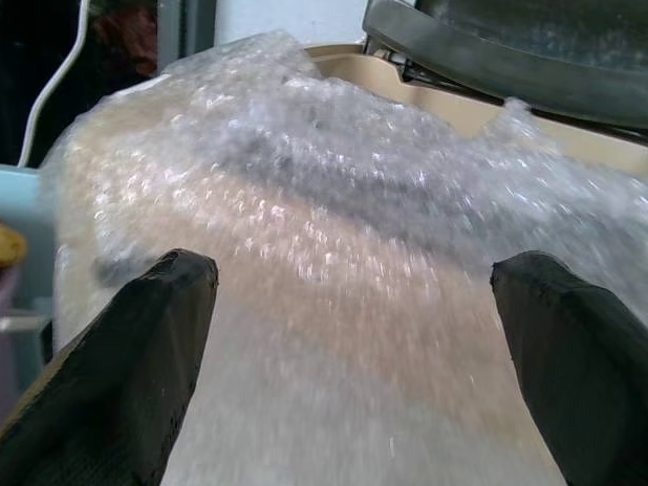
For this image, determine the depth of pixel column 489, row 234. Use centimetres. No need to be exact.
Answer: 13
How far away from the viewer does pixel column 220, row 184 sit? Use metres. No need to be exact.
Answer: 0.20
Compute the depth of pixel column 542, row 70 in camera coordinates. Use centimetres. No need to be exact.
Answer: 46
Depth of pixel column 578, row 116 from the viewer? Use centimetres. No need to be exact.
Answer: 45
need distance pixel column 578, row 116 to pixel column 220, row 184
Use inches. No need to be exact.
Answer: 17
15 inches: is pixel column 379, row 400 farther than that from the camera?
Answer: No.
